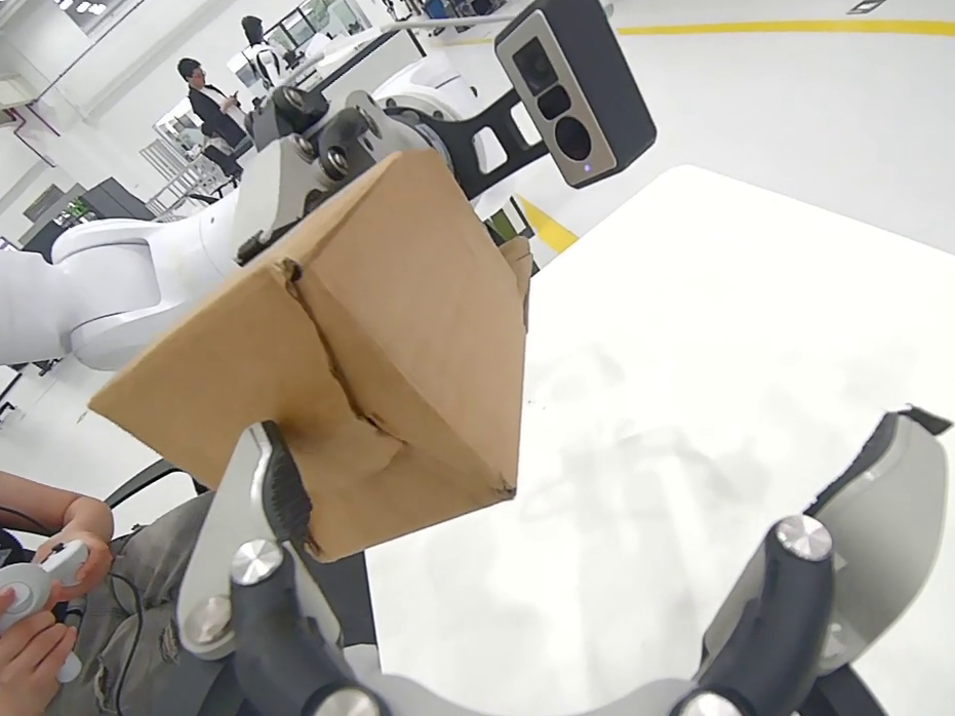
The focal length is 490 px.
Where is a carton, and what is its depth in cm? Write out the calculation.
Location: (393, 352)
Opposite edges: (253, 262), (465, 513)
Size in pixels = √((465 − 253)² + (513 − 262)²) = 329 px
True size ≈ 8.5 cm
Distance = focal length × true size ÷ size in pixels = 490 × 8.5 ÷ 329 = 12.7 cm
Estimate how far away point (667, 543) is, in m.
0.364
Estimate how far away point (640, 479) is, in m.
0.408
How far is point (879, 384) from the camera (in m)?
0.348
